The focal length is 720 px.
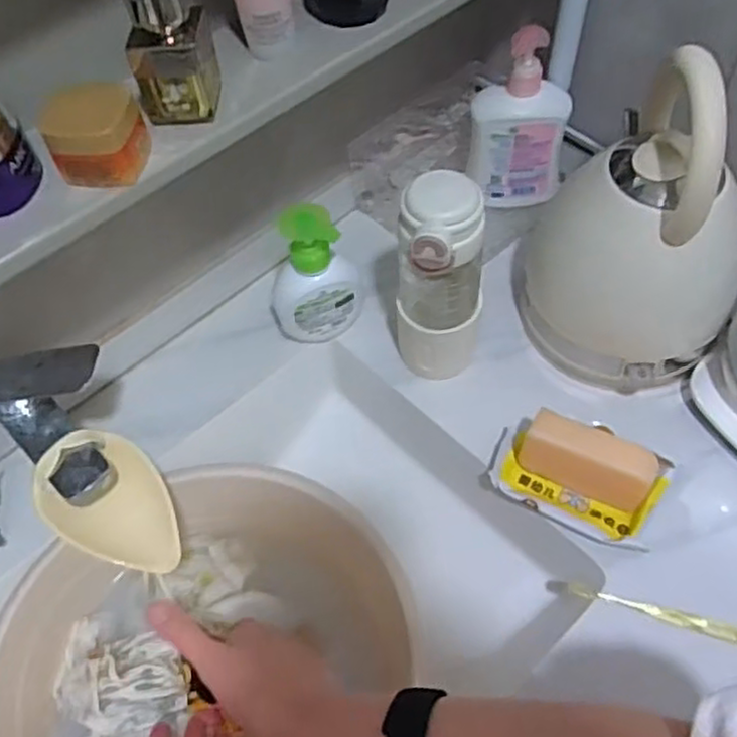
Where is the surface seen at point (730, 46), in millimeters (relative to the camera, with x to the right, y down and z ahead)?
(311, -276, 622)

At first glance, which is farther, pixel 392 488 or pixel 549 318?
pixel 392 488

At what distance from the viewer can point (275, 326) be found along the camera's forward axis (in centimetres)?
73.2

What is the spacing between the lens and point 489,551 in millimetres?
693

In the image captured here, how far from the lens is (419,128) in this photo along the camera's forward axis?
0.789m

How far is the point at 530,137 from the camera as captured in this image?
71.6 cm

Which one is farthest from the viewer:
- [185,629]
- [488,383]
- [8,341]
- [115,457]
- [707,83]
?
[488,383]

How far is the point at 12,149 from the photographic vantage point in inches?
17.42

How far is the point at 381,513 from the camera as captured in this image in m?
0.756

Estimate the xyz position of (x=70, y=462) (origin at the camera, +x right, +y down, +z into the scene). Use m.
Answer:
(-0.224, 0.071, 0.546)

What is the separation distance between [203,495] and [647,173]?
49.4 cm

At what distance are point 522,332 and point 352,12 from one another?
1.100 ft

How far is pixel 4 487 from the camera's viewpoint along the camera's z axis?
674mm

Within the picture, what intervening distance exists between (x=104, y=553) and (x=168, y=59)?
13.95 inches

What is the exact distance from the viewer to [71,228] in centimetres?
45.9

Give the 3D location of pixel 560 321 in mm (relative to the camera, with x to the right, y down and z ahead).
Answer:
(178, -43, 673)

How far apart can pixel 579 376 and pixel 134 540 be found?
0.421 metres

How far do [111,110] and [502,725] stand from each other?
41.7 centimetres

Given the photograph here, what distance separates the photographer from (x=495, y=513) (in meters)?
0.684

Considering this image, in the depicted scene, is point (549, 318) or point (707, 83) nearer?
point (707, 83)

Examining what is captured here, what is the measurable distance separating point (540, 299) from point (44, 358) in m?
0.434

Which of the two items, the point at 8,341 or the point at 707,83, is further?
the point at 8,341

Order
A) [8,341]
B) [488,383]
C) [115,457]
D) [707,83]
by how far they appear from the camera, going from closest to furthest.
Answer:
[707,83]
[115,457]
[8,341]
[488,383]
